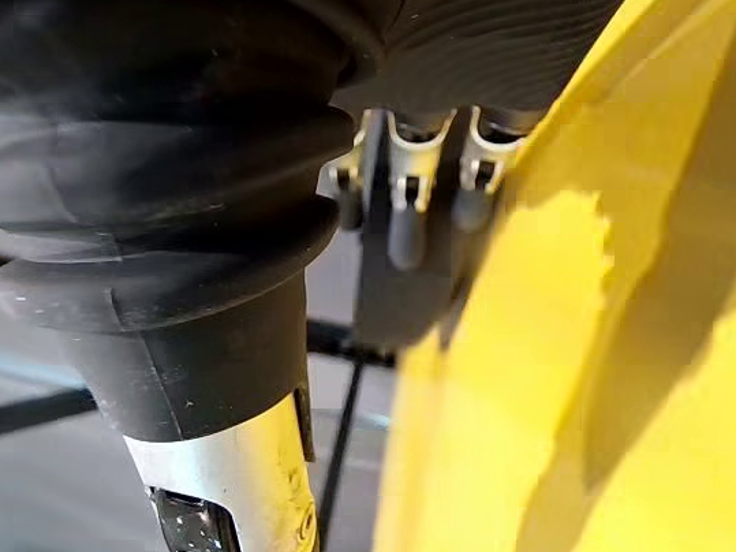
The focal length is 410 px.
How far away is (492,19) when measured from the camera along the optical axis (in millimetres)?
66

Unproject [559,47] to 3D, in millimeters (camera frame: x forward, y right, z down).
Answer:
(76, 35, -42)

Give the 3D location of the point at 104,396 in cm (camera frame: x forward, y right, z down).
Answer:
(7.2, -4.7, 2.1)

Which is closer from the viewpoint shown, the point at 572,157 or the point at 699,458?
the point at 699,458

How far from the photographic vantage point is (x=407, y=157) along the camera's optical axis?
14.1 cm

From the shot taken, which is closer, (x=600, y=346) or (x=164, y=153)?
(x=164, y=153)

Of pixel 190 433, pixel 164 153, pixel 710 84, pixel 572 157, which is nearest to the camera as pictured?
pixel 164 153

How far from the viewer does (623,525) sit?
118 mm

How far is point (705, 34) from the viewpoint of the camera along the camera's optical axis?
0.110 meters

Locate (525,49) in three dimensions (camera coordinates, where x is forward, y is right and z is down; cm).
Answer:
(7.5, 2.8, -4.1)

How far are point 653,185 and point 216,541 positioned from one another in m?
0.145

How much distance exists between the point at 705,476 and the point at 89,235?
13.6 centimetres

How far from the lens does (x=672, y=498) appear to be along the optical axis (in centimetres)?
10.6

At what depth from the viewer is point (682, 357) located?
110 millimetres

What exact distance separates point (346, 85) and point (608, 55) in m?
0.117

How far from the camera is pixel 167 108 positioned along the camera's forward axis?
4.5 centimetres

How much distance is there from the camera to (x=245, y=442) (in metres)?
0.078

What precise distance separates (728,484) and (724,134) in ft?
0.272

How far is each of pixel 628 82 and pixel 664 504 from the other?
0.123 metres

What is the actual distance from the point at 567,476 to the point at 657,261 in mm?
78

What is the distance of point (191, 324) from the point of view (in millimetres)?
63

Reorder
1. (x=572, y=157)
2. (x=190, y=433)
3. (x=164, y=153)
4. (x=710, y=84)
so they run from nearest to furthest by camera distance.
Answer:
1. (x=164, y=153)
2. (x=190, y=433)
3. (x=710, y=84)
4. (x=572, y=157)

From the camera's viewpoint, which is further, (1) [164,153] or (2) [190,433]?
(2) [190,433]
